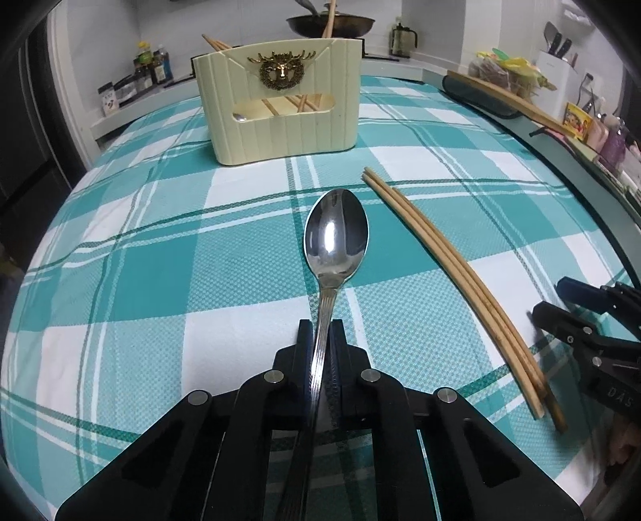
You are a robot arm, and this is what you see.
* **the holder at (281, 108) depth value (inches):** 7.8
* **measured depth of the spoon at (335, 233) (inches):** 6.0
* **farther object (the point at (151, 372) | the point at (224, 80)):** point at (224, 80)
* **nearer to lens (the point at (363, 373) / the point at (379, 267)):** point at (363, 373)
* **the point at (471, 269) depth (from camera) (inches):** 5.7
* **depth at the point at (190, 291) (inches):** 5.7
